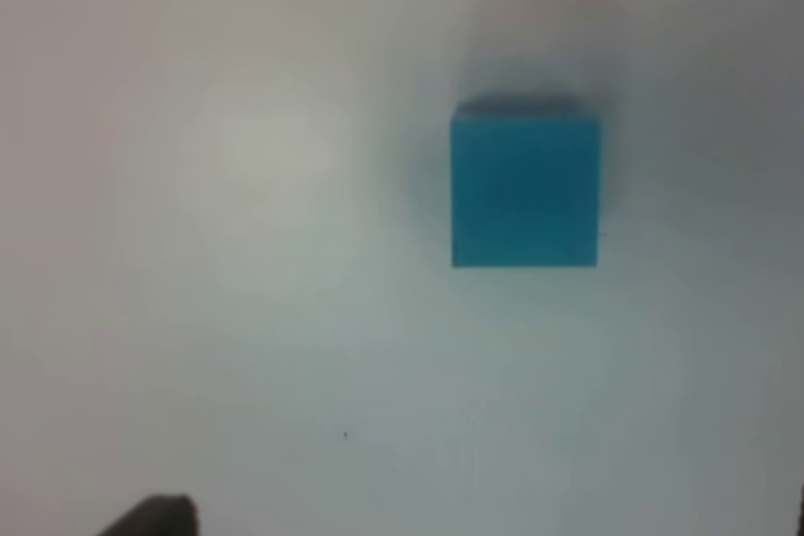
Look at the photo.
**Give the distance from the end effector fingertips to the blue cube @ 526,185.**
approx 128 mm

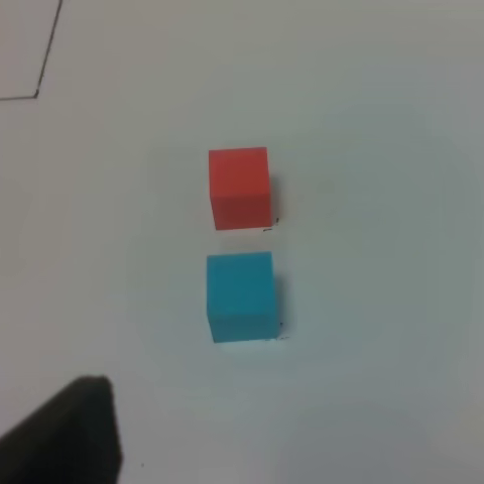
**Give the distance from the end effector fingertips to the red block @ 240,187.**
approx 293 mm

